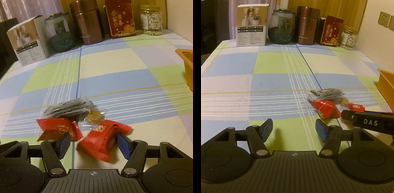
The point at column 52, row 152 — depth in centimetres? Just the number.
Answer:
7.3
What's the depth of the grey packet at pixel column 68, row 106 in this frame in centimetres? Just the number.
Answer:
19.5
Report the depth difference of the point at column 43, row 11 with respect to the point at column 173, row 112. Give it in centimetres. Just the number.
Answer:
88.6
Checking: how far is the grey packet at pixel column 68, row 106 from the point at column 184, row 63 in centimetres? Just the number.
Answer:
22.7
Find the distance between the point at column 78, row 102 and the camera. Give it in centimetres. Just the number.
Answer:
19.7
